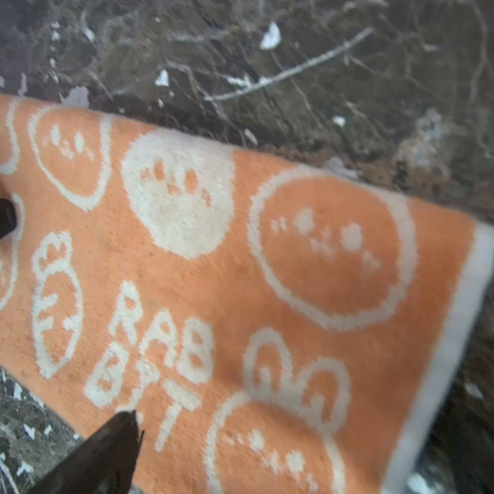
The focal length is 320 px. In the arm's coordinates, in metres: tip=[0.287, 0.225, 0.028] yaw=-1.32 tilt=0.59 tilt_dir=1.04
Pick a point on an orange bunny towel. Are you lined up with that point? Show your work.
Orange bunny towel: at (238, 294)
Going straight down, the gripper lands at: (304, 407)
Offset right in the picture ≈ -0.023 m
Offset up in the picture ≈ 0.034 m
Picture right, in the arm's axes = (cos(yaw), sin(yaw)) = (cos(-1.32), sin(-1.32)) = (0.248, -0.969)
Picture up, in the arm's axes = (-sin(yaw), cos(yaw)) = (0.969, 0.248)
Move = offset right * picture right + offset up * picture up = -0.023 * (0.248, -0.969) + 0.034 * (0.969, 0.248) = (0.027, 0.031) m
Goal = tip + move = (0.287, 0.225) + (0.027, 0.031) = (0.314, 0.256) m
Distance to move = sqrt(0.027^2 + 0.031^2) = 0.041 m
Lined up (within 0.02 m)? 0.041 >= 0.02, so no
